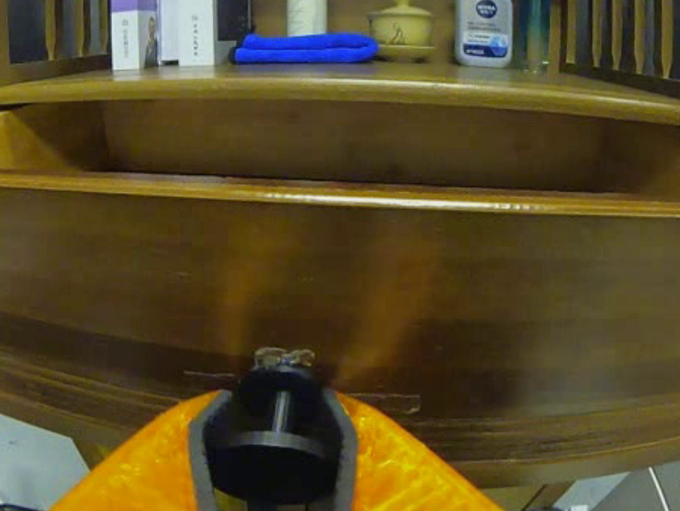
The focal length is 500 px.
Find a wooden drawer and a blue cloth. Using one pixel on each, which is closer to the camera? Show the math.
Wooden drawer: at (561, 281), depth ≈ 12.8 cm
Blue cloth: at (307, 47), depth ≈ 44.5 cm
Compare the depths: 12.8 < 44.5
Answer: wooden drawer
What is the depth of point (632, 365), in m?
0.136
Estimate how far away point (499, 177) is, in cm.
40.4
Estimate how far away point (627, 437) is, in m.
0.146
